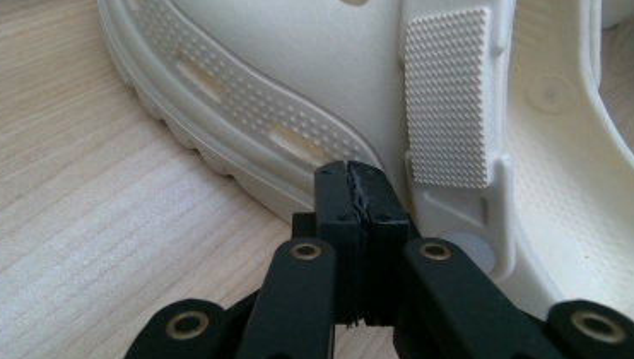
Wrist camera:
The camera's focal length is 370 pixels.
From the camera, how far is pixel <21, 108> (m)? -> 0.125 metres
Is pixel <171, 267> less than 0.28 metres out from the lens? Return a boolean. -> true
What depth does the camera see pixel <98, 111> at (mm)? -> 133 millimetres
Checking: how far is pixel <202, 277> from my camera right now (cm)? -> 12.5 centimetres
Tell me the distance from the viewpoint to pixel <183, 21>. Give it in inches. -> 4.1 inches
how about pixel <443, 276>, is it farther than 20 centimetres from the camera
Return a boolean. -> false
